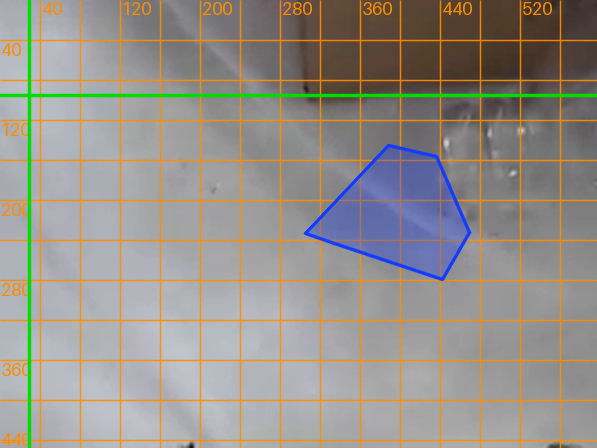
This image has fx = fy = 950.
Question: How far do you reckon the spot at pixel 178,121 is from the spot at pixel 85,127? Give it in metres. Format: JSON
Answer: {"result_m": 0.019}

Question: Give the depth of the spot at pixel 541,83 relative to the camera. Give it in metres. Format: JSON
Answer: {"result_m": 0.186}

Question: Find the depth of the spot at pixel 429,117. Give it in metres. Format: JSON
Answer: {"result_m": 0.188}

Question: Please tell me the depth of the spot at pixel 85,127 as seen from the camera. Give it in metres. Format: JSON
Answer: {"result_m": 0.193}

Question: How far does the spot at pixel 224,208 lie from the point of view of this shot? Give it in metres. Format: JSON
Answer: {"result_m": 0.184}

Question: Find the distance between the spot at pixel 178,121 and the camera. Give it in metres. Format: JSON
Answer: {"result_m": 0.192}

